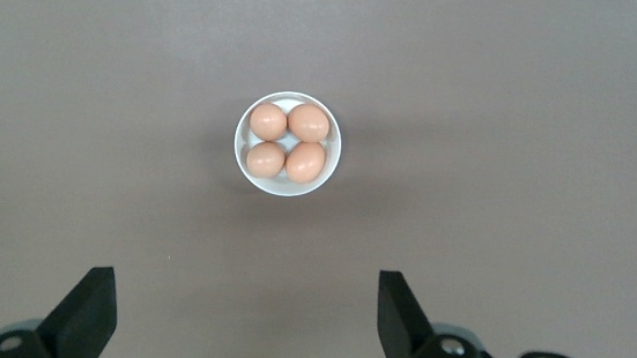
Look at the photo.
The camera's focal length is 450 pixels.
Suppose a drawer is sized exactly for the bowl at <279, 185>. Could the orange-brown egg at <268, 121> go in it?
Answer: Yes
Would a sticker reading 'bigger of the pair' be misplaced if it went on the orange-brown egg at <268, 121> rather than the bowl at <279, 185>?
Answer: Yes
